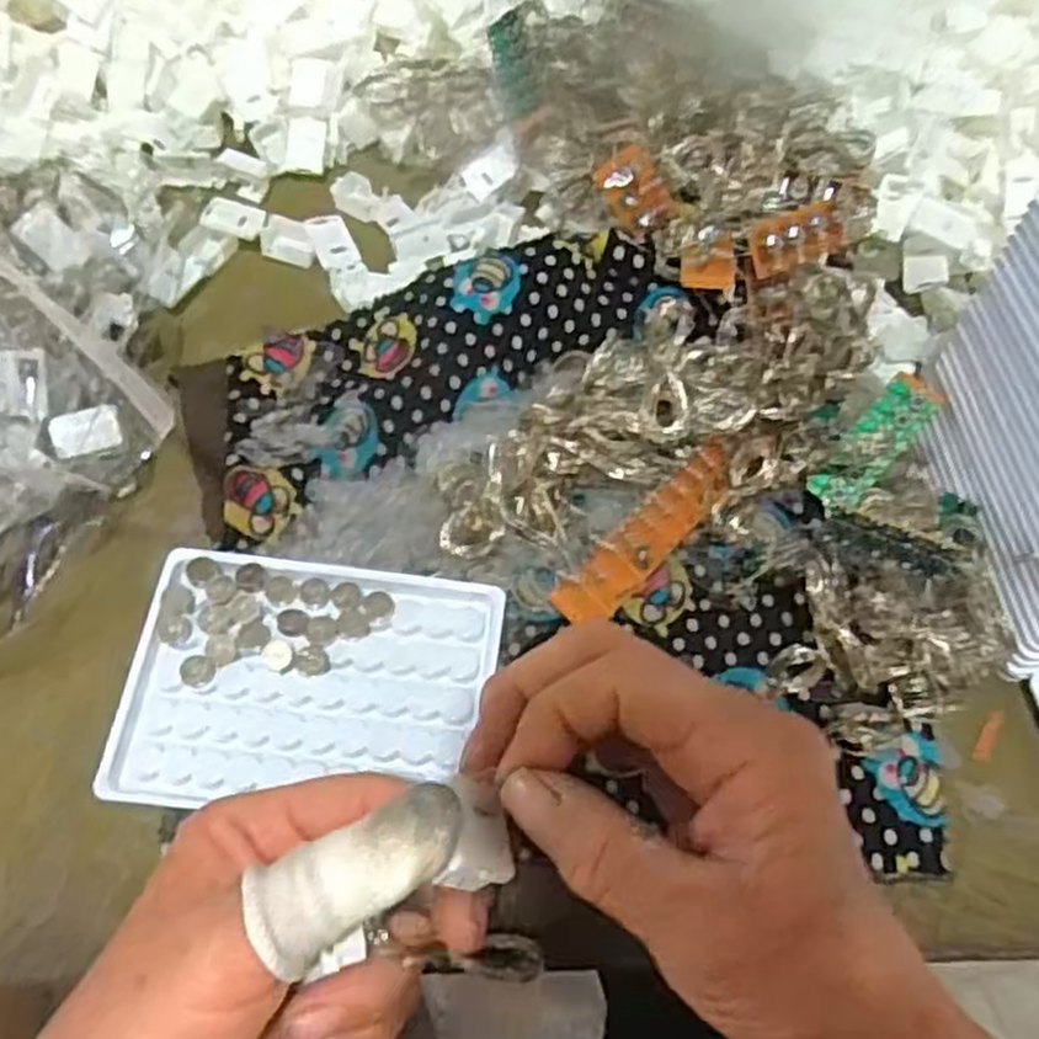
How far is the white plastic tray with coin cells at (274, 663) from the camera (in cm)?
32.9
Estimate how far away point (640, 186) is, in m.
0.39
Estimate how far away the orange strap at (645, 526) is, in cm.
35.9
